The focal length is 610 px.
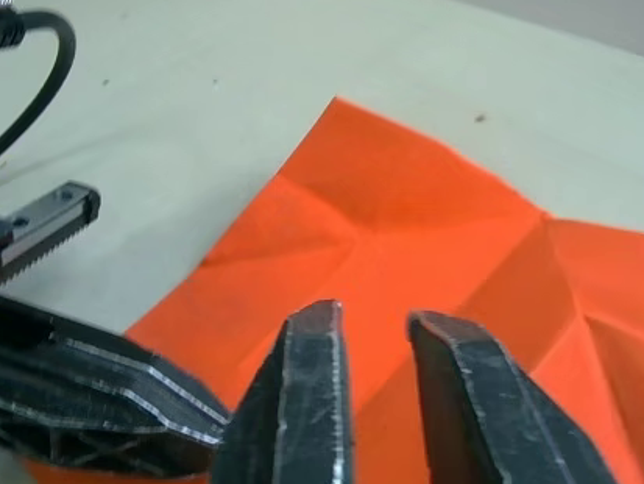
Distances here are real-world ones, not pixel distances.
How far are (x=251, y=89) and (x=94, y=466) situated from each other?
163mm

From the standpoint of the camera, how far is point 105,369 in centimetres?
14.0

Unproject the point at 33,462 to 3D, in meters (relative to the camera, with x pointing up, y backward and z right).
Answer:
(-0.056, -0.155, -0.074)

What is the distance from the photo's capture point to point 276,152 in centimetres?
22.2

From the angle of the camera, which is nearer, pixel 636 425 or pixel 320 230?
pixel 636 425

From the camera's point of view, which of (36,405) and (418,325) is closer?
(418,325)

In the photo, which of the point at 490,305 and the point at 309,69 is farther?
the point at 309,69

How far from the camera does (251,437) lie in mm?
66

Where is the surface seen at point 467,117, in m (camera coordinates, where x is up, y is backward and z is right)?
(0.042, -0.208, 0.050)

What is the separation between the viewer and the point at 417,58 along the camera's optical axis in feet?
0.785

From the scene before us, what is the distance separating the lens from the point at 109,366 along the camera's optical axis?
0.464 ft

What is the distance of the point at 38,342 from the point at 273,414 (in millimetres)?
98

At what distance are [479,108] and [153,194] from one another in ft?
0.392

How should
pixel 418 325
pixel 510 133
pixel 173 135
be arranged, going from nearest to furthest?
1. pixel 418 325
2. pixel 510 133
3. pixel 173 135

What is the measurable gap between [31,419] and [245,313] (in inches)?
2.47

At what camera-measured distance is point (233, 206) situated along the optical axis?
0.681 ft

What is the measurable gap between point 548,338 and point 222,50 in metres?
0.202

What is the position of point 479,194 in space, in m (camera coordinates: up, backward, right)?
(0.014, -0.175, 0.045)

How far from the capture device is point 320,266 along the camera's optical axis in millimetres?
178

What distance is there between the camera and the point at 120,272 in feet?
0.652

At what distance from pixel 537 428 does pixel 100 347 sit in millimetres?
110

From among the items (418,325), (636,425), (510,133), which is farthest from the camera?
(510,133)

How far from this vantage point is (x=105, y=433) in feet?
0.432
